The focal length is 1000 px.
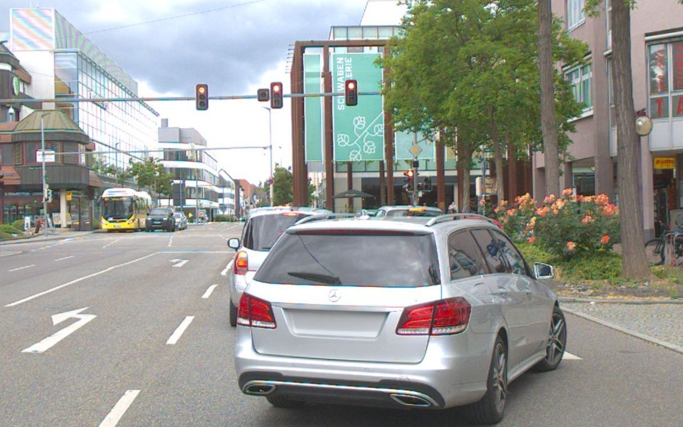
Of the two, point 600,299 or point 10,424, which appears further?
point 600,299

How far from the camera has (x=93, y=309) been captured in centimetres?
1528

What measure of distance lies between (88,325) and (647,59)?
1102 inches

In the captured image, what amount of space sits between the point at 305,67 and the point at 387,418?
65.0 m

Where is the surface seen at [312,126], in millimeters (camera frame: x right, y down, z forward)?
(-2070, -5950, 71348)

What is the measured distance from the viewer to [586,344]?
12.3 meters

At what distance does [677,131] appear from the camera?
117 ft

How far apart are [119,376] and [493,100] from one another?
19.9 metres

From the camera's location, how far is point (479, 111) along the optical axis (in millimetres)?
27785

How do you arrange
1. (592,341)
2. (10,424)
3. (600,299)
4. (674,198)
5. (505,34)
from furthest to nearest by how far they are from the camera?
(674,198), (505,34), (600,299), (592,341), (10,424)

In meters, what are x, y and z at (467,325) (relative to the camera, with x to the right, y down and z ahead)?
(0.81, 0.69, 6.52)

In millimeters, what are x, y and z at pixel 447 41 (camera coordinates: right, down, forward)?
(3068, -4774, 29332)

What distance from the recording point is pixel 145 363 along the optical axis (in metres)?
10.0

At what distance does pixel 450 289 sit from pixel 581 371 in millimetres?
3888

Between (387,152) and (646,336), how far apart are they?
61.7 metres

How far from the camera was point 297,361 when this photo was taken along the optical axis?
676 cm

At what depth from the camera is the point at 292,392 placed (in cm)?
679

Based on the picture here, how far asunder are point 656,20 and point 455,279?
31.9m

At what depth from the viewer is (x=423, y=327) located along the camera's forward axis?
6564 mm

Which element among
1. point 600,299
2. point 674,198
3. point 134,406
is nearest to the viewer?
point 134,406

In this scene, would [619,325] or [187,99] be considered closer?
[619,325]

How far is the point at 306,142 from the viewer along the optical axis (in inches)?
2803

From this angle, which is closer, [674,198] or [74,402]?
[74,402]
